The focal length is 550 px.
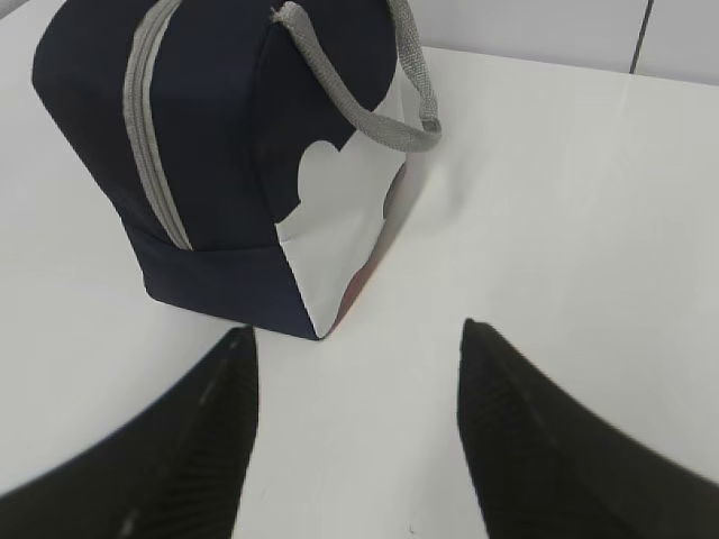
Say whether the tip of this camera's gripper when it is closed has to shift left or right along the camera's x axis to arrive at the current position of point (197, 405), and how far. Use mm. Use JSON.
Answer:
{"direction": "left", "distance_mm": 24}

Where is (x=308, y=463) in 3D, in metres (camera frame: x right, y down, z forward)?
(-0.032, 0.127, 0.327)

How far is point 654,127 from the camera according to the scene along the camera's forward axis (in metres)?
0.461

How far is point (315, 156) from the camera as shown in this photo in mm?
308

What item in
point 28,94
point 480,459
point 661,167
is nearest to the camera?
point 480,459

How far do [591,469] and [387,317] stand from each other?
316mm

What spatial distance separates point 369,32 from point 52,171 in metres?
0.396

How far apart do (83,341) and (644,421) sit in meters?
0.378

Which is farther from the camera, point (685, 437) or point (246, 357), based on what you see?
point (685, 437)

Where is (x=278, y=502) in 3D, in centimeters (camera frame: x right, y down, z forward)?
(-4.8, 14.5, 31.5)

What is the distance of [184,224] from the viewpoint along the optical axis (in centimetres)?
30.7

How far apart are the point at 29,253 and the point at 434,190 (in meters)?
0.353

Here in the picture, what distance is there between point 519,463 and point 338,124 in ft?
0.840

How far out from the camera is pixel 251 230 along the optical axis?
0.307 m

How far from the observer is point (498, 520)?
9.6cm

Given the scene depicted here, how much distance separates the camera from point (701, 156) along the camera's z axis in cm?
43.2

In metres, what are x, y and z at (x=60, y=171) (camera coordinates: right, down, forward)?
(-0.302, -0.077, 0.555)

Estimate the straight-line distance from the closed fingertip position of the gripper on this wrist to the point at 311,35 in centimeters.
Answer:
19.4

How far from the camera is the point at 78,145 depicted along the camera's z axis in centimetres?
29.1

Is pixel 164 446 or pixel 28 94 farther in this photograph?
pixel 28 94

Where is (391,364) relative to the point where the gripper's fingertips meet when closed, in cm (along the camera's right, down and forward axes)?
(2.0, 5.1, 23.8)

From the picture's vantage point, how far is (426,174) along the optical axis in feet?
1.541

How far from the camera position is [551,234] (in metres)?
0.407

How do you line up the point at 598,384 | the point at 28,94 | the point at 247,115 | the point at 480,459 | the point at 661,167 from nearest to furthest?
1. the point at 480,459
2. the point at 247,115
3. the point at 598,384
4. the point at 661,167
5. the point at 28,94

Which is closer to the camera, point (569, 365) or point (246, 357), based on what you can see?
point (246, 357)

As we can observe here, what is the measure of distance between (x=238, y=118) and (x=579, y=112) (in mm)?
346

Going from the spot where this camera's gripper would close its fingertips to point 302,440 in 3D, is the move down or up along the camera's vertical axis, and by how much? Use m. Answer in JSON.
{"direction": "down", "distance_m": 0.092}
